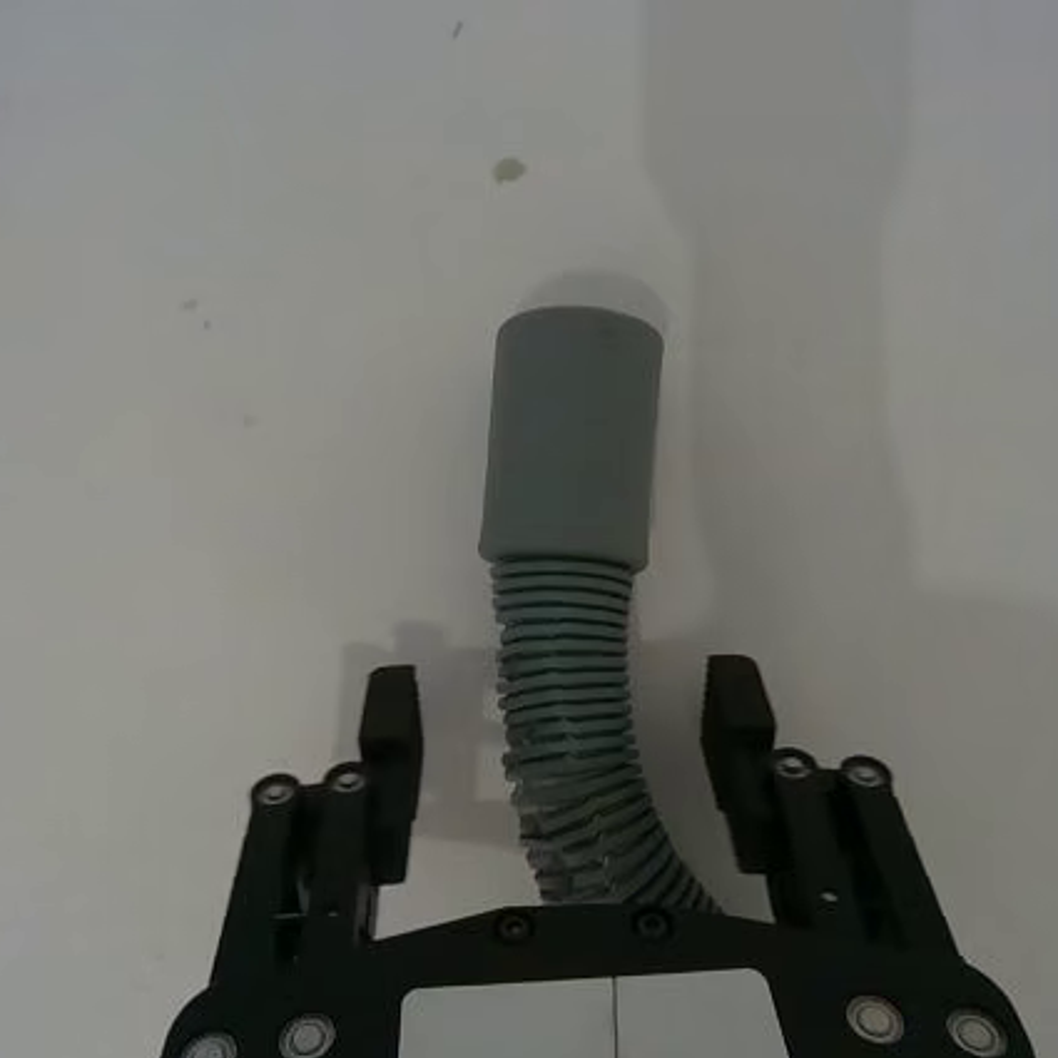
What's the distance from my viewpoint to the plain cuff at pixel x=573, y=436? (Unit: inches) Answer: In camera coordinates, the plain cuff at pixel x=573, y=436 has a depth of 5.5 inches.
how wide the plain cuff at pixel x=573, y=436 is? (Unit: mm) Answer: Width-wise, the plain cuff at pixel x=573, y=436 comes in at 25 millimetres.
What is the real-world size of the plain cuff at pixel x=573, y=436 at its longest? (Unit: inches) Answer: Taking its longest dimension, the plain cuff at pixel x=573, y=436 measures about 1.4 inches.
